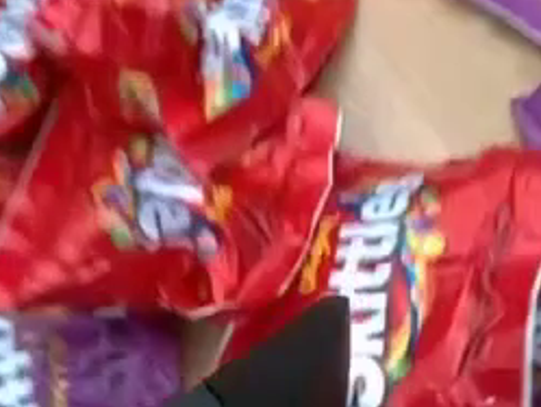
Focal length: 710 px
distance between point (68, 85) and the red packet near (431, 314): 106mm.
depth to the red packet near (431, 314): 129mm.
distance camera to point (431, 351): 125mm.
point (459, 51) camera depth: 192mm.
